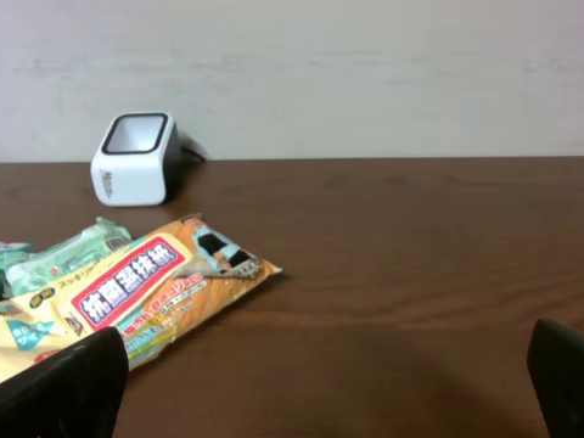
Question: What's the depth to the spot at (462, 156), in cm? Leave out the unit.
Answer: 58.8

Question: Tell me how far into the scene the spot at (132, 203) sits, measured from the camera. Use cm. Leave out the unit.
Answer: 50.9

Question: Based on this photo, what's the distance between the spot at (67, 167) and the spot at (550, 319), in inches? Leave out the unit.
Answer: 26.3

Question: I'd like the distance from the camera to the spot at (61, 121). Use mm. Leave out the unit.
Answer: 619

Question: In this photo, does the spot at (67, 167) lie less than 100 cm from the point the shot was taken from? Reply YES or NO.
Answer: YES.

